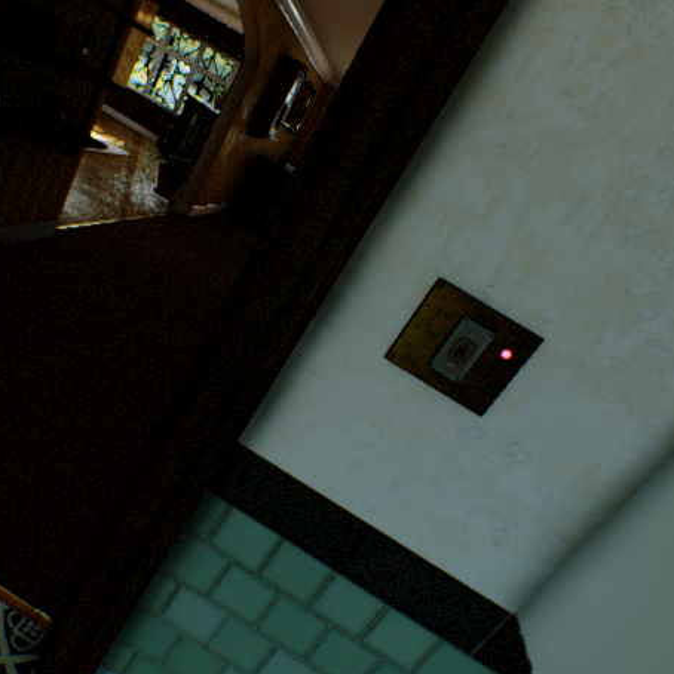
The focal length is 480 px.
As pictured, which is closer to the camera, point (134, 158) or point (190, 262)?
point (190, 262)

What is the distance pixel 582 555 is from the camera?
117 centimetres

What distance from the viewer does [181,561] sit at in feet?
4.39

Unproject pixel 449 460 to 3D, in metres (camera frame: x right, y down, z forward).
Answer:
(0.25, 0.28, 1.16)

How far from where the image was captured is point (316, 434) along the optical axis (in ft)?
3.84

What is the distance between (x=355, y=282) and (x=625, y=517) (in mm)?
773

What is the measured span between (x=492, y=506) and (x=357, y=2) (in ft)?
16.8

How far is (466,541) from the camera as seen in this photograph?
3.99 feet

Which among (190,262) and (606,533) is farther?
(190,262)

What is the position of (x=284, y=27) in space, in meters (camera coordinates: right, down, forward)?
(-0.73, -4.22, 6.17)

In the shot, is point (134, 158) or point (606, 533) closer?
point (606, 533)

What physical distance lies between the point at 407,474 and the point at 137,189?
678 cm

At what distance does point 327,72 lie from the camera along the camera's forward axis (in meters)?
9.30

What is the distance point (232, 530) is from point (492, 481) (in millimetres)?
676

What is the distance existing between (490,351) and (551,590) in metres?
0.59

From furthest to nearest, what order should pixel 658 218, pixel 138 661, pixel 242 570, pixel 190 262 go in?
pixel 190 262
pixel 138 661
pixel 242 570
pixel 658 218

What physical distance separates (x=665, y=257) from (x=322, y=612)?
1.18 metres

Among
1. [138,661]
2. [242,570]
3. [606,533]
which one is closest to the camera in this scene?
[606,533]

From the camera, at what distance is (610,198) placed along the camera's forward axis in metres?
0.95

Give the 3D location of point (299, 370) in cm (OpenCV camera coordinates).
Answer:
(-9, 8, 113)

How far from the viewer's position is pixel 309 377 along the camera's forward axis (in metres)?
1.13

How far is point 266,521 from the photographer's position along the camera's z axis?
126cm

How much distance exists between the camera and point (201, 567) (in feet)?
4.38
